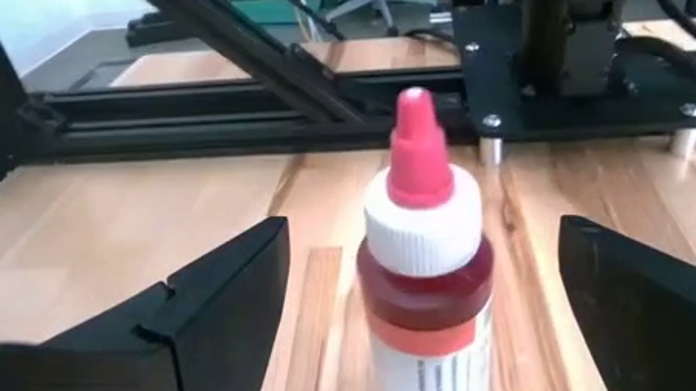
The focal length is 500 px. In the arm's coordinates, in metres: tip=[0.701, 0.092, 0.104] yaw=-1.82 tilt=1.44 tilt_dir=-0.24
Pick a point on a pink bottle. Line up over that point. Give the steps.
Pink bottle: at (424, 255)
Spot straight below the gripper: (432, 233)
Error right in the image ≈ -0.002 m
Error up in the image ≈ -0.001 m
Image right, in the arm's axes = (cos(yaw), sin(yaw)) = (cos(-1.82), sin(-1.82)) = (-0.247, -0.969)
Image up, in the arm's axes = (-sin(yaw), cos(yaw)) = (0.969, -0.247)
Move = error right * image right + error up * image up = -0.002 * (-0.247, -0.969) + (-0.001) * (0.969, -0.247) = (0.000, 0.002) m
New position = tip + move = (0.701, 0.092) + (0.000, 0.002) = (0.701, 0.094) m
Distance to move = sqrt(0.000^2 + 0.002^2) = 0.002 m
Lined up before moving (within 0.02 m)? 0.002 < 0.02, so yes
